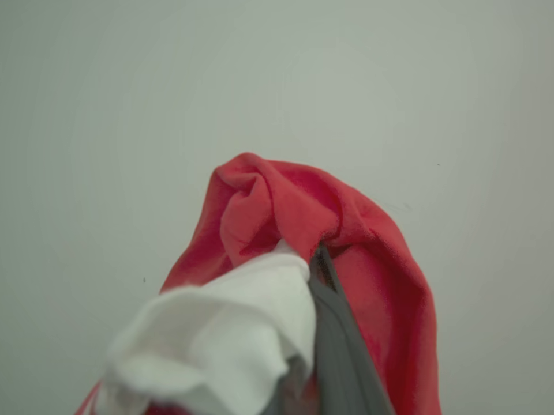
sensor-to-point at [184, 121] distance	18.1 inches
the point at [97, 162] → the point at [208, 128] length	6.8 inches
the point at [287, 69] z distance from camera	17.8 inches
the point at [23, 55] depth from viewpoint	17.3 inches
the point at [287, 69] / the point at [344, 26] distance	4.3 inches
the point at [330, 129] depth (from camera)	18.0 inches
